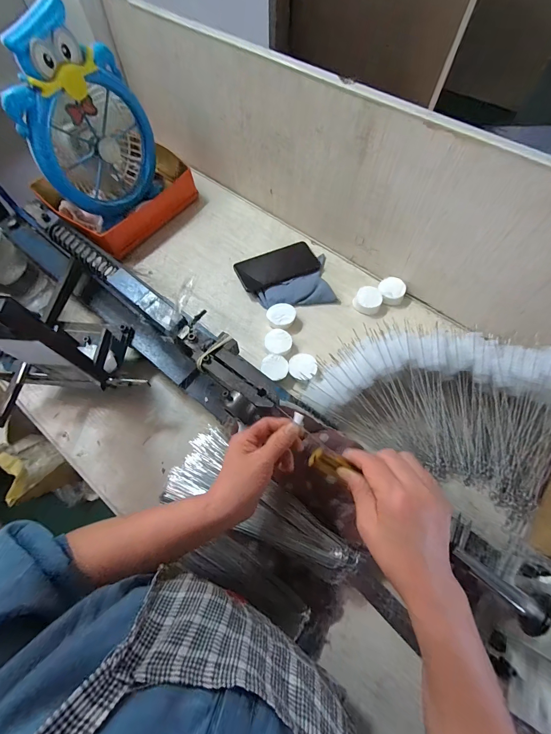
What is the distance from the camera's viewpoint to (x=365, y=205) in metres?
0.526

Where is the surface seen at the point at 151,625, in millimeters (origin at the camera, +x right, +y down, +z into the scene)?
(-90, 187, 225)

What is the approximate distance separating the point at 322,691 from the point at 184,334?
367 millimetres

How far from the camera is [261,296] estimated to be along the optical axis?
1.923 ft

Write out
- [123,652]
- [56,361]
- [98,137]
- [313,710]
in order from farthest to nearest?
[98,137]
[56,361]
[313,710]
[123,652]

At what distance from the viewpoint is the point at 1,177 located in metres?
0.808

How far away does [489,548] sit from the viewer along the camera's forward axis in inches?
15.55

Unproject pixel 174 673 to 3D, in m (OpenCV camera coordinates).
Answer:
(-0.066, 0.202, 0.205)

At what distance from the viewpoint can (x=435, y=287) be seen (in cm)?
55.3

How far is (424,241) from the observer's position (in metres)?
0.504

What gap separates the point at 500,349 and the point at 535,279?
10.6 cm

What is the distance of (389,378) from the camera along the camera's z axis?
0.460 metres

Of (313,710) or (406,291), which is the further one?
(406,291)

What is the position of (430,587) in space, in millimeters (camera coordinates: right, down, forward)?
(120, 171, 241)

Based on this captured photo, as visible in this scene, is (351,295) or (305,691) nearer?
(305,691)

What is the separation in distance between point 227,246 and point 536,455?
639 mm

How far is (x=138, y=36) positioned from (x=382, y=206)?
55.8cm

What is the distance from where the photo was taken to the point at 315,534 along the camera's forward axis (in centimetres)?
39.3

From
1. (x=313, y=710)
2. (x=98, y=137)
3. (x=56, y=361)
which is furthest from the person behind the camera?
(x=98, y=137)

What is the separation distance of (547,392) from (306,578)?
421 millimetres

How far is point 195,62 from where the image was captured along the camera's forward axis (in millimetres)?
548

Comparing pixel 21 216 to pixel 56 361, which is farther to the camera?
pixel 21 216

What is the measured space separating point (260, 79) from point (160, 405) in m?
0.554
